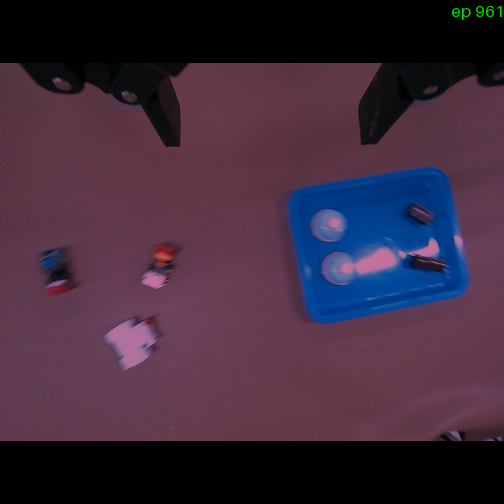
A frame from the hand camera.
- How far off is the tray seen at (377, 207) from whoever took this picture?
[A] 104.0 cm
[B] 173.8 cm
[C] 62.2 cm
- C
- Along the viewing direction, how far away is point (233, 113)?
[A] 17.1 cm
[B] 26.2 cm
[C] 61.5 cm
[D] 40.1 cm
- C
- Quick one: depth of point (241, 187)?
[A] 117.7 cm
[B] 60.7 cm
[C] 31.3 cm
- B
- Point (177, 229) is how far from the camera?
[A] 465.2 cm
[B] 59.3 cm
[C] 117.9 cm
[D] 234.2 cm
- B
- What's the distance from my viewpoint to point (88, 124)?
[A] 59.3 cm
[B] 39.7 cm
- A
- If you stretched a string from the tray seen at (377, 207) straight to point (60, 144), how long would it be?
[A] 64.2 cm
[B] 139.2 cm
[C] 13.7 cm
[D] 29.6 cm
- A
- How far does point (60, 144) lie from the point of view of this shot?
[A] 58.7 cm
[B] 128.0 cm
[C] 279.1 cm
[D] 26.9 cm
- A
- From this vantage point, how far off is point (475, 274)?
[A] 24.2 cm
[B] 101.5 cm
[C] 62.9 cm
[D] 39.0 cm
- C
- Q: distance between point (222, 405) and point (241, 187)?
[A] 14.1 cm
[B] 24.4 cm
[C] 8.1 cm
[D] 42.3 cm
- D
